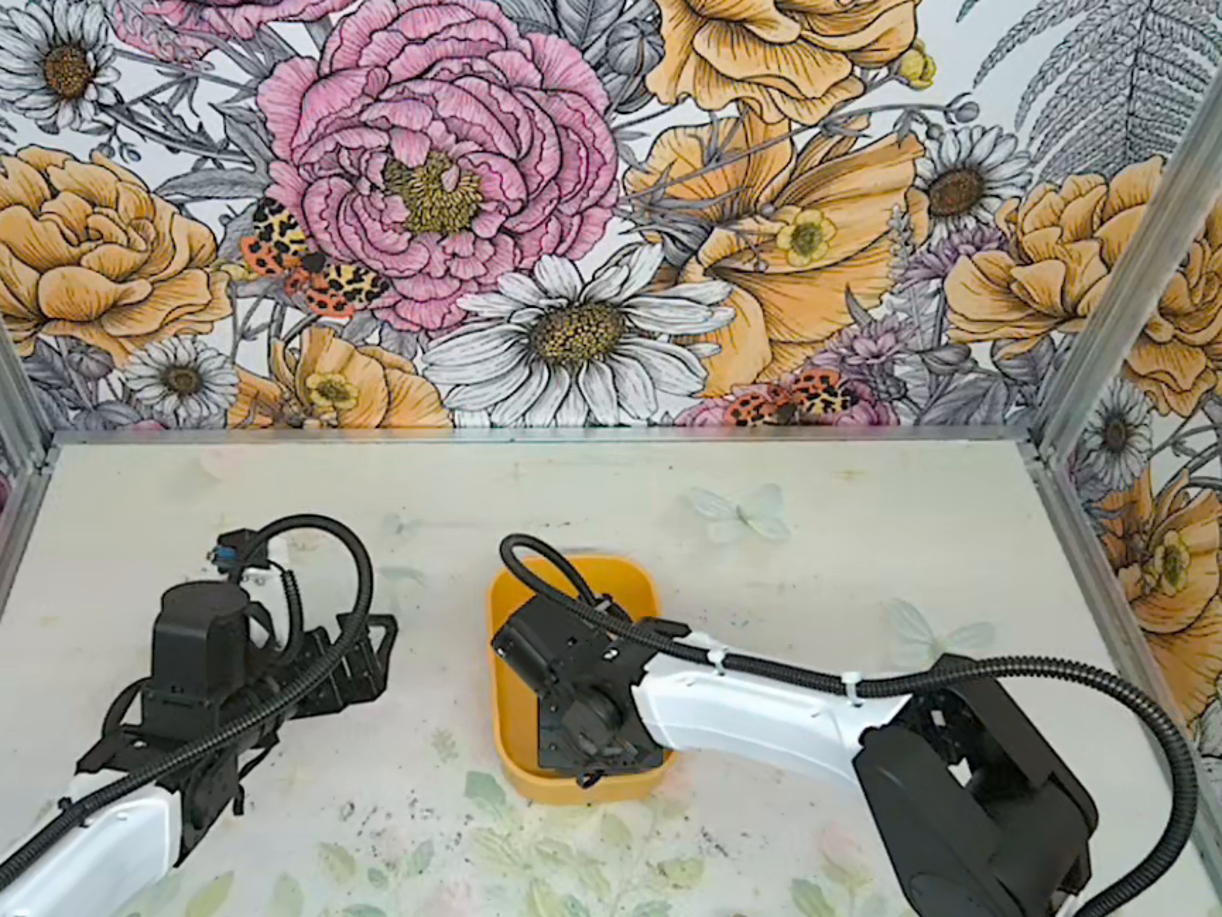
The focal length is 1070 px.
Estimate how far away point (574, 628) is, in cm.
78.1
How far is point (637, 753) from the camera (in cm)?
87.0
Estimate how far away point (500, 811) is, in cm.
94.5
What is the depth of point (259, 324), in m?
1.161
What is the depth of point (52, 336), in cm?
117.6
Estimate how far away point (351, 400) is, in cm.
124.5
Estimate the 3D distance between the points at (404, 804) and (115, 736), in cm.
33.0
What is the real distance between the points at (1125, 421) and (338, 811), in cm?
91.6
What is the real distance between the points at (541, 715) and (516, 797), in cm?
11.0
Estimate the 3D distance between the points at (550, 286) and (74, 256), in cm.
48.7
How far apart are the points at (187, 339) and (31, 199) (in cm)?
20.8
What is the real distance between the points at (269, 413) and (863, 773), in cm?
89.8
